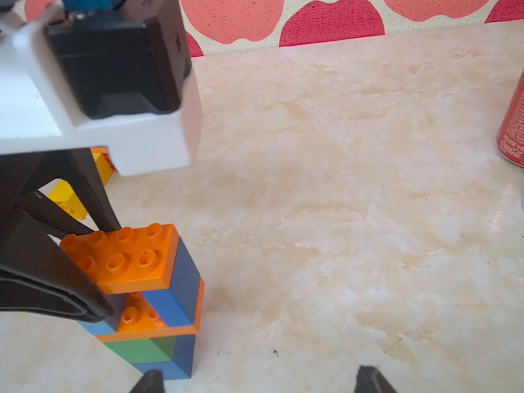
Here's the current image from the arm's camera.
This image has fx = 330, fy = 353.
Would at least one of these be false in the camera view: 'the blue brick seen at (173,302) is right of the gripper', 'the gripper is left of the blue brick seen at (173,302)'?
yes
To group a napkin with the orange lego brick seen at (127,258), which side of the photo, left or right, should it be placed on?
left
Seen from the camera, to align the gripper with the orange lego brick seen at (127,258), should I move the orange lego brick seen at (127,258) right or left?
right
